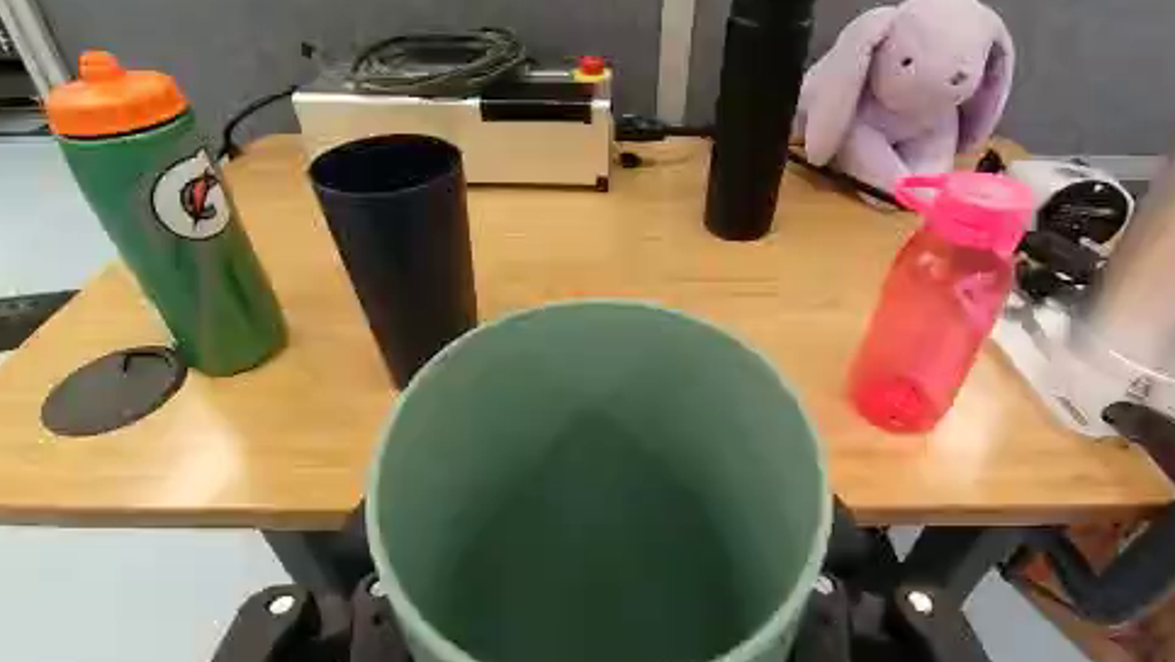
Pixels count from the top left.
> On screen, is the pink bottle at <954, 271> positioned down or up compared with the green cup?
Up.
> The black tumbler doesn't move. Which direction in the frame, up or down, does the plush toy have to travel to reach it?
Down.
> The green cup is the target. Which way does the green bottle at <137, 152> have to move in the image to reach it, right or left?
Right.
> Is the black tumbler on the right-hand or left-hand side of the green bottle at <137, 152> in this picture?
Right.
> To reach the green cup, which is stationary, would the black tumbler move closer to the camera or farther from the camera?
Closer.
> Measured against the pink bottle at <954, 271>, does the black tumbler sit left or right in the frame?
Left.
